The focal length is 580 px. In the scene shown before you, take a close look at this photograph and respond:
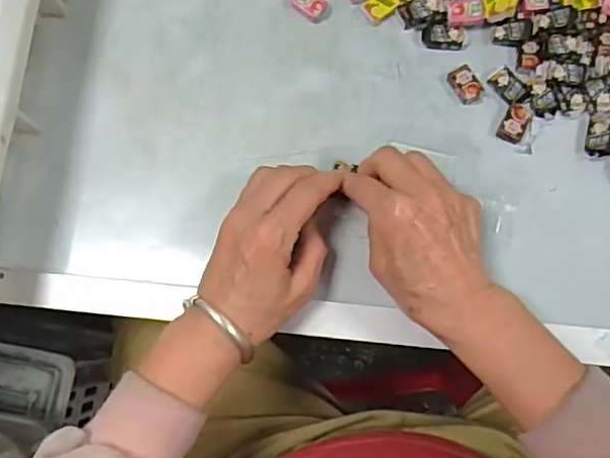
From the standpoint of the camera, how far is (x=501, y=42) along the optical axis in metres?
0.424

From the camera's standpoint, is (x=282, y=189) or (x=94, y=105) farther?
(x=94, y=105)

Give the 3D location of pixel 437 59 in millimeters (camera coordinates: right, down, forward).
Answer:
(98, -125, 428)

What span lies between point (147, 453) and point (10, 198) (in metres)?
0.221

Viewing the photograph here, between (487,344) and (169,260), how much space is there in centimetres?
22.1

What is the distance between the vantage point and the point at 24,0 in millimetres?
381

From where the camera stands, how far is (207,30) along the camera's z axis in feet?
1.458

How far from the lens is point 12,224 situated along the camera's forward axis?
1.394 feet

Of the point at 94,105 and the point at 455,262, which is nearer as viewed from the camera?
the point at 455,262

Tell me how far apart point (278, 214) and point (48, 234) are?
18.3cm

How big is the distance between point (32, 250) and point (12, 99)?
0.354 ft

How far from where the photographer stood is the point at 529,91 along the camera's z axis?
1.371ft

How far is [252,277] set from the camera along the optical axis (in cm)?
35.1

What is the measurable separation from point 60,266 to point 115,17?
19.4 cm

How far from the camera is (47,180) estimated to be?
1.408 feet

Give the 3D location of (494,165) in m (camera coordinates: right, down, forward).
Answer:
(0.135, -0.045, 0.416)

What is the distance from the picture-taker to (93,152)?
0.432 metres

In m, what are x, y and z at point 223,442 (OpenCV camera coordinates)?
(-0.063, 0.165, 0.454)

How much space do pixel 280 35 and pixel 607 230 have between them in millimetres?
274

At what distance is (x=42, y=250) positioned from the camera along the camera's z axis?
1.371 feet

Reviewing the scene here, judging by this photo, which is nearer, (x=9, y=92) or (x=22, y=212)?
(x=9, y=92)
